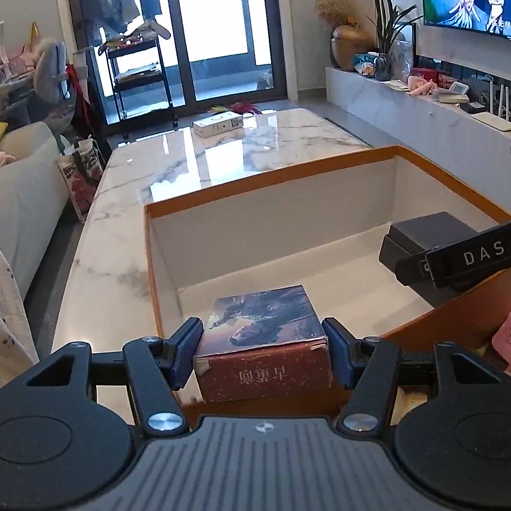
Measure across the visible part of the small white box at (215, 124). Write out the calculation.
True size ≈ 12.8 cm
Edge pixels: (194, 131), (242, 117)
Size in the image = √((242 - 194)² + (131 - 117)²) = 50 px
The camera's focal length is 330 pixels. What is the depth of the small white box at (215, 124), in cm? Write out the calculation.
Distance from the camera = focal length · true size / size in the image = 330 · 12.8 / 50 = 84.5 cm
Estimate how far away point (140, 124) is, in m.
2.372
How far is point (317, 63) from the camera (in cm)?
247.5
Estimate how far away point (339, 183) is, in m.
0.352
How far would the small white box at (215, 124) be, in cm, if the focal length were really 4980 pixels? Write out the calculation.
Distance from the camera = focal length · true size / size in the image = 4980 · 12.8 / 50 = 1274.9 cm
